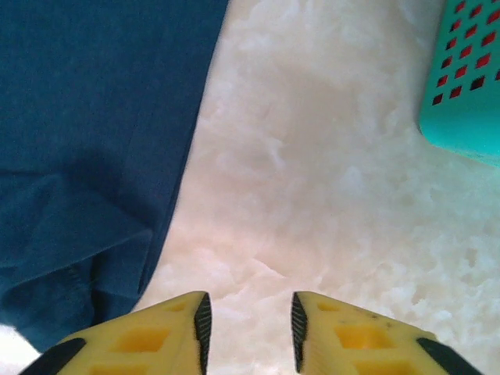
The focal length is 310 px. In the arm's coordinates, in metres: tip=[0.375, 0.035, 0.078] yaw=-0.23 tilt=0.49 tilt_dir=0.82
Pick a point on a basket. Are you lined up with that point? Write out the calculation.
Basket: at (461, 103)
Spot straight below the gripper: (217, 254)
Error right in the image: about 0.116 m
Error up in the image: about 0.075 m
Image right, in the arm's axes = (cos(yaw), sin(yaw)) = (cos(-0.23), sin(-0.23)) = (0.974, -0.228)
Image up, in the arm's axes = (-sin(yaw), cos(yaw)) = (0.228, 0.974)
Move = error right * image right + error up * image up = 0.116 * (0.974, -0.228) + 0.075 * (0.228, 0.974) = (0.130, 0.047) m
Target = tip + move = (0.375, 0.035) + (0.130, 0.047) = (0.505, 0.082) m
Length of the move = sqrt(0.130^2 + 0.047^2) = 0.138 m
Lined up (within 0.02 m)? 0.138 >= 0.02, so no
